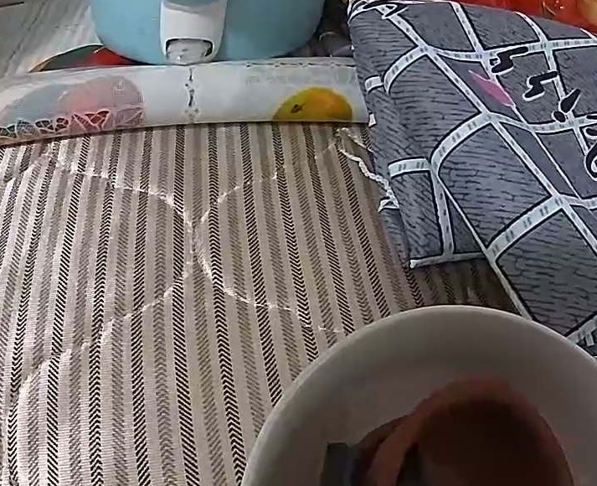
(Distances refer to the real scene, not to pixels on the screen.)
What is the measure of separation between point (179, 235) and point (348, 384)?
111 millimetres

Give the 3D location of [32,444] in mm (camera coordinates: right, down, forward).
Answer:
(-93, 63, 149)

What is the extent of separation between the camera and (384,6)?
0.732ft

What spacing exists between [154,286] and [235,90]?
3.99 inches

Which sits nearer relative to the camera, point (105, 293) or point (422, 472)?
point (422, 472)

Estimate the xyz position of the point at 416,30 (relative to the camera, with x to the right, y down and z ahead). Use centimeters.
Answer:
(4.8, -9.5, 21.0)

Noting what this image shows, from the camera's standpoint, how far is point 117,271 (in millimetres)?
195

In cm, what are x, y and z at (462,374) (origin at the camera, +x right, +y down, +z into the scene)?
(4.7, 3.7, 13.9)

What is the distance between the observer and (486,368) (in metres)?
0.14

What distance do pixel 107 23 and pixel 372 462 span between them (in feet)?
0.89

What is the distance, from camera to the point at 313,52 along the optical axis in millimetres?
290

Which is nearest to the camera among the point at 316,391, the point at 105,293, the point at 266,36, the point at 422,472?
the point at 422,472

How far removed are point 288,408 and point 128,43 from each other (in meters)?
0.23

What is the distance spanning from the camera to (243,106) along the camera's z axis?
24.2cm

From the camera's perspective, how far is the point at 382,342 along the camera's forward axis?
0.414 feet

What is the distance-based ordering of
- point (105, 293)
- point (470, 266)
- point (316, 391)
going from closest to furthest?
point (316, 391), point (105, 293), point (470, 266)

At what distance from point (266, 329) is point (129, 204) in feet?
0.28

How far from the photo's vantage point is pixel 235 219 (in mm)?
219

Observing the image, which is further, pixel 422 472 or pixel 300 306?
pixel 300 306

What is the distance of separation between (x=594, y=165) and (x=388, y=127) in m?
0.11

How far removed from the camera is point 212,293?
0.639ft

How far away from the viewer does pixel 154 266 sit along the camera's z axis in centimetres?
19.9

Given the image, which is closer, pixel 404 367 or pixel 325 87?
pixel 404 367
